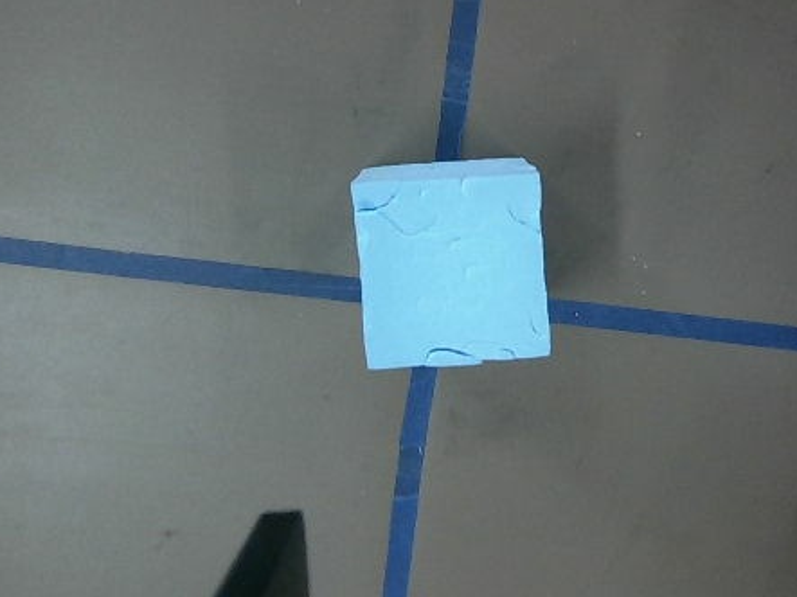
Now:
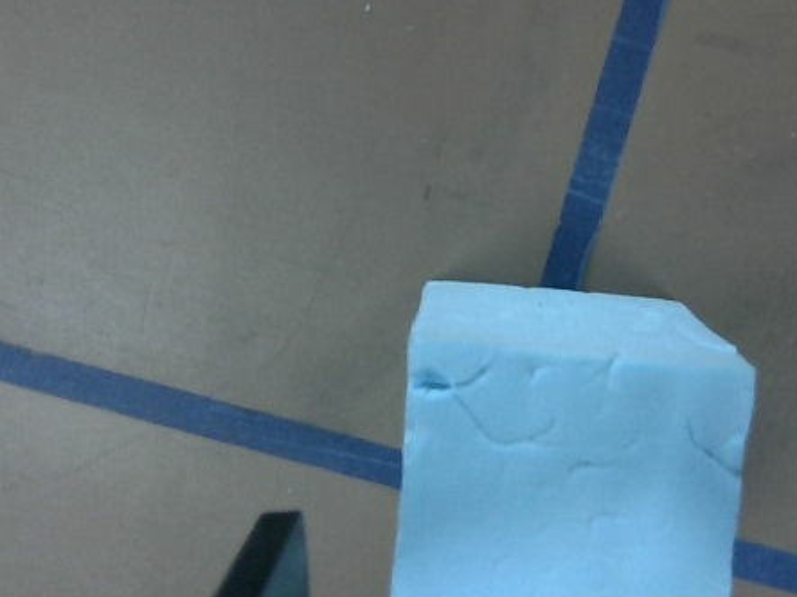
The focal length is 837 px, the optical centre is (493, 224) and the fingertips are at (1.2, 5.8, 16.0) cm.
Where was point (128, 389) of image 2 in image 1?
[188, 266]
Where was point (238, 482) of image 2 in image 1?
[266, 315]
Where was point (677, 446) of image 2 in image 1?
[505, 221]
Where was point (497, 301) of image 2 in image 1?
[404, 168]
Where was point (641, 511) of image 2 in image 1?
[491, 260]
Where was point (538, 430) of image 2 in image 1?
[428, 224]
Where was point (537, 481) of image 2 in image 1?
[432, 252]
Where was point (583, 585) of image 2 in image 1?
[466, 305]
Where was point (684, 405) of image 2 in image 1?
[505, 197]
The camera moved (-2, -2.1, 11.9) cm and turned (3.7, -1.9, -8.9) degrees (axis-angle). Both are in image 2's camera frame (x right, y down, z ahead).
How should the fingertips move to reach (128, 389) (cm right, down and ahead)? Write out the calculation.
Same point in image 1: (188, 266)
Lens distortion: small
With the camera's turn undone = (188, 266) rotated by (-3.7, 1.9, 8.9) degrees = (211, 274)
Disparity in y = 274 - 389 = -115 px
Pixels from centre = 274 - 224 = 50 px
Depth = (focal length * move down - pixels from centre * move ahead) / disparity = (837 * (-2.1) - 50 * 11.9) / (-115) = (-1757.7 - 595) / (-115) = -2352.7 / (-115) = 20.5 cm
Right of the camera = (x - centre x) * depth / focal length = (128 - 493) * 20.5 / 837 = -8.9 cm
Down from the camera = (y - centre y) * depth / focal length = (389 - 224) * 20.5 / 837 = 4.0 cm
Offset = (right, down, depth) - fingertips = (-8.9, 4.0, 20.5) - (1.2, 5.8, 16.0) = (-10.1, -1.8, 4.5) cm
Is that point where the fingertips would close? no
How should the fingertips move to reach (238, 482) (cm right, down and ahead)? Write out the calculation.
Same point in image 1: (266, 315)
Lens distortion: small
With the camera's turn undone = (266, 315) rotated by (-3.7, 1.9, 8.9) degrees = (278, 335)
Disparity in y = 335 - 482 = -147 px
Pixels from centre = 335 - 224 = 111 px
Depth = (focal length * move down - pixels from centre * move ahead) / disparity = (837 * (-2.1) - 111 * 11.9) / (-147) = (-1757.7 - 1320.9) / (-147) = -3078.6 / (-147) = 20.9 cm
Right of the camera = (x - centre x) * depth / focal length = (238 - 493) * 20.9 / 837 = -6.4 cm
Down from the camera = (y - centre y) * depth / focal length = (482 - 224) * 20.9 / 837 = 6.4 cm
Offset = (right, down, depth) - fingertips = (-6.4, 6.4, 20.9) - (1.2, 5.8, 16.0) = (-7.6, 0.6, 4.9) cm
Is that point where the fingertips would close? no
